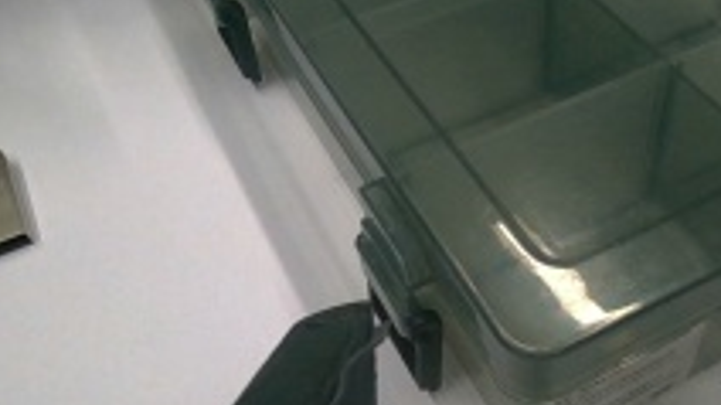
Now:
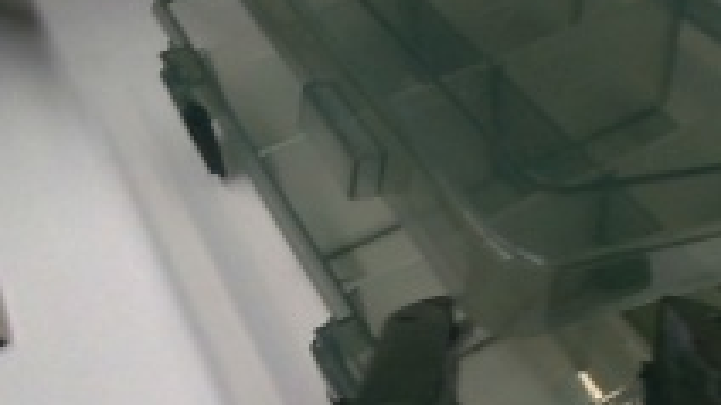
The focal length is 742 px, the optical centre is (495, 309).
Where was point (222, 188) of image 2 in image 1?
[257, 94]
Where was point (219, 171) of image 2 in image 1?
[253, 77]
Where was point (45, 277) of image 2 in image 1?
[73, 177]
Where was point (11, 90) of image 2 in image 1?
out of view
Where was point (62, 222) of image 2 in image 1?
[90, 124]
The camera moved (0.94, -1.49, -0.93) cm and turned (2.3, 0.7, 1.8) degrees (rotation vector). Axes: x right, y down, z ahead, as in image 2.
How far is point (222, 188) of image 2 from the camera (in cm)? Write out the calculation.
Same point in image 1: (257, 94)
Lens distortion: small
Corrected for the turn = (257, 94) rotated by (-2.3, -0.7, -1.8) degrees = (243, 133)
Shift in y = 133 - 188 = -55 px
Pixels from centre = 133 - 309 = -176 px
Depth = (focal length × move down - pixels from centre × move ahead) / shift = (742 × (-1.49) - (-176) × (-0.93)) / (-55) = (-1105.58 - 163.68) / (-55) = -1269.26 / (-55) = 23.1 cm
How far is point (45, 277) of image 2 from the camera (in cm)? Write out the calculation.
Same point in image 1: (73, 177)
Lens distortion: small
Corrected for the turn = (73, 177) rotated by (-2.3, -0.7, -1.8) degrees = (60, 220)
Shift in y = 220 - 277 = -57 px
Pixels from centre = 220 - 309 = -89 px
Depth = (focal length × move down - pixels from centre × move ahead) / shift = (742 × (-1.49) - (-89) × (-0.93)) / (-57) = (-1105.58 - 82.77) / (-57) = -1188.35 / (-57) = 20.8 cm
